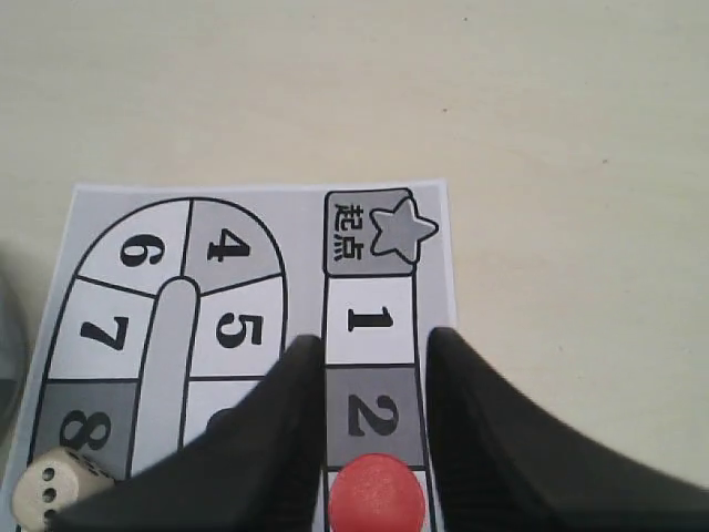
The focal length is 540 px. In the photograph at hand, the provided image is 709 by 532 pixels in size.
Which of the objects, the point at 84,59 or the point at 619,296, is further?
the point at 84,59

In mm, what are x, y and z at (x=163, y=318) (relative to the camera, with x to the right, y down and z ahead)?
(-98, 38, 282)

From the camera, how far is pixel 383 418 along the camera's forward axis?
25.7 centimetres

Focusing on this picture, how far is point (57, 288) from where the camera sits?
0.29 m

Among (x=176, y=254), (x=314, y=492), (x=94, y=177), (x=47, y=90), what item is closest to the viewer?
(x=314, y=492)

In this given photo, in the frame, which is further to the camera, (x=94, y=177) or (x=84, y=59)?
(x=84, y=59)

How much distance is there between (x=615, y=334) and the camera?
0.27m

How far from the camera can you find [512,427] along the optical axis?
7.6 cm

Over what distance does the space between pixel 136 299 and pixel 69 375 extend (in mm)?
47

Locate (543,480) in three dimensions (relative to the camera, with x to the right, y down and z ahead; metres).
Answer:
(0.021, 0.026, 0.060)

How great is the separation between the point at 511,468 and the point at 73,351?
0.27 meters

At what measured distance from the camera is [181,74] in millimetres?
352

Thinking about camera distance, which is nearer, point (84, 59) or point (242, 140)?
point (242, 140)

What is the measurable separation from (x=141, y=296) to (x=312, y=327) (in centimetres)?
9.3

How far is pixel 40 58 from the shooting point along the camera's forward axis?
0.36m

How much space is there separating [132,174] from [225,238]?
7.3 cm

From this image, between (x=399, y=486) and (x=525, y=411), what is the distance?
12.8 centimetres

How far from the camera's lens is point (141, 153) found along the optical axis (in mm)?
327

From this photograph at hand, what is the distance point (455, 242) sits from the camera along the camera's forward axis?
294 mm

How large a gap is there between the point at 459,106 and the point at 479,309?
129 millimetres

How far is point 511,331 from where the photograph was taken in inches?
10.70

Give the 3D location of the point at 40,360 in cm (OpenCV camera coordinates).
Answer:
(-15.6, 5.8, 27.4)

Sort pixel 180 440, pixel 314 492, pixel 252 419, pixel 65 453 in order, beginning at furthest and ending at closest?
1. pixel 180 440
2. pixel 65 453
3. pixel 314 492
4. pixel 252 419
